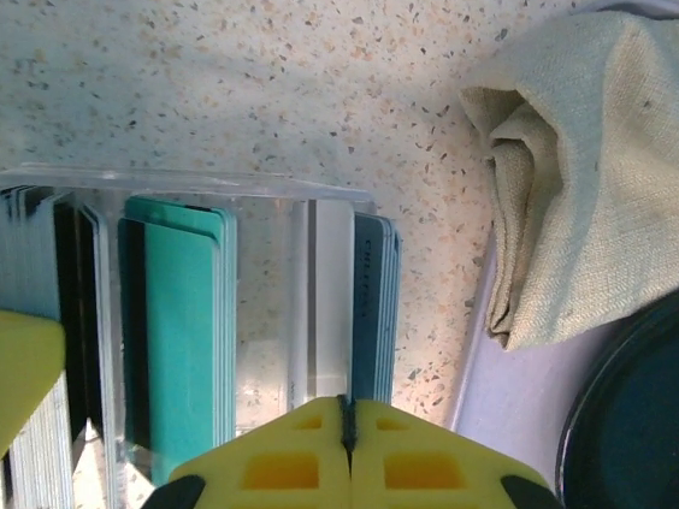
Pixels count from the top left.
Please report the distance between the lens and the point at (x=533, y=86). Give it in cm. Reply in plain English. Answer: Looking through the camera, the point at (x=533, y=86) is about 12.5 cm away.
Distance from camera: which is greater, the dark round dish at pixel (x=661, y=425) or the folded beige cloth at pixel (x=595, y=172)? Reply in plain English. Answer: Out of the dark round dish at pixel (x=661, y=425) and the folded beige cloth at pixel (x=595, y=172), the one further from the camera is the dark round dish.
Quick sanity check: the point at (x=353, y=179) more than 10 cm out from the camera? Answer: yes
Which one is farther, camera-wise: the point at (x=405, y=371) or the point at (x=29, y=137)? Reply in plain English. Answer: Looking at the point at (x=405, y=371) and the point at (x=29, y=137), the one further back is the point at (x=405, y=371).
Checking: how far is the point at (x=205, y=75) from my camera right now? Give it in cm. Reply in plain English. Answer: From the viewpoint of this photo, the point at (x=205, y=75) is 16.4 cm away.
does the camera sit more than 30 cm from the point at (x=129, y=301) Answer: no
